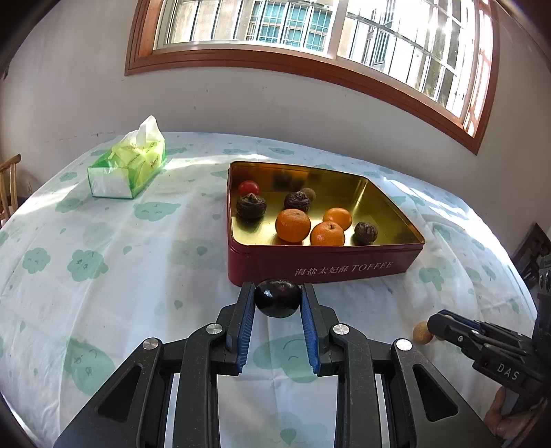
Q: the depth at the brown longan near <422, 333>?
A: 150 millimeters
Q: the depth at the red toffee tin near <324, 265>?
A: 189 millimeters
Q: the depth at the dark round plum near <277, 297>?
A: 110 millimeters
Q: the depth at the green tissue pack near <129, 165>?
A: 238 millimeters
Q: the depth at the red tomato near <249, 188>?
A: 285 millimeters
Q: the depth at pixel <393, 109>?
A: 575 millimeters
